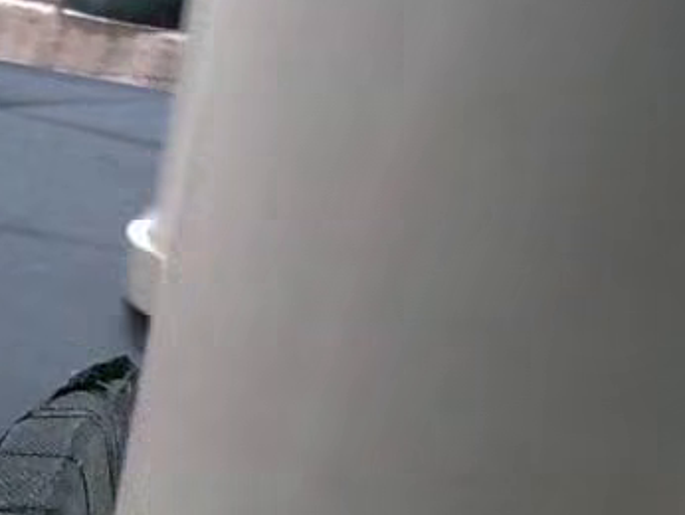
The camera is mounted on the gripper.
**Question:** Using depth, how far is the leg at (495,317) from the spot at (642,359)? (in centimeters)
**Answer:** I'd say 0.9 cm.

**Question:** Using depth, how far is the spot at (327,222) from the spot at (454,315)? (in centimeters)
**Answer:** I'd say 1.0 cm.

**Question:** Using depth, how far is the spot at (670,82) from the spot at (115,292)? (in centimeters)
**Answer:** I'd say 37.9 cm.

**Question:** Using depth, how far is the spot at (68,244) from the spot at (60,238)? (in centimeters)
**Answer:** I'd say 0.9 cm.

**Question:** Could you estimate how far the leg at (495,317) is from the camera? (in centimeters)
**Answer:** Its depth is about 4.8 cm.

